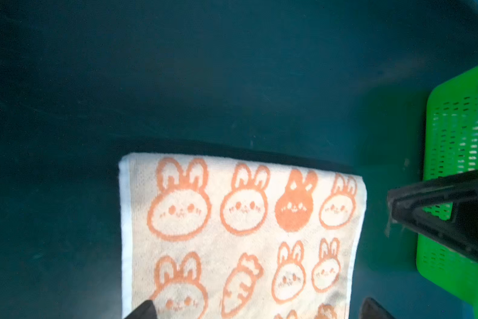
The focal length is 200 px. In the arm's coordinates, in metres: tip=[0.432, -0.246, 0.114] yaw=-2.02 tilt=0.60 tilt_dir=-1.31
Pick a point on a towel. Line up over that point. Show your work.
Towel: at (241, 242)
Going straight down, the gripper lands at: (207, 234)
Gap right in the image ≈ 0.032 m
Gap up in the image ≈ -0.013 m
Image right, in the arm's axes = (cos(yaw), sin(yaw)) = (cos(-2.02), sin(-2.02)) = (-0.434, -0.901)
Image up, in the arm's axes = (-sin(yaw), cos(yaw)) = (0.901, -0.434)
Move = gap right · image right + gap up · image up = 0.032 · (-0.434, -0.901) + (-0.013) · (0.901, -0.434) = (-0.026, -0.023) m
Goal = tip + move = (0.432, -0.246) + (-0.026, -0.023) = (0.406, -0.269) m
Length of the move = √((-0.026)² + (-0.023)²) = 0.035 m
Lined up before moving (within 0.02 m)? 0.035 ≥ 0.02, so no
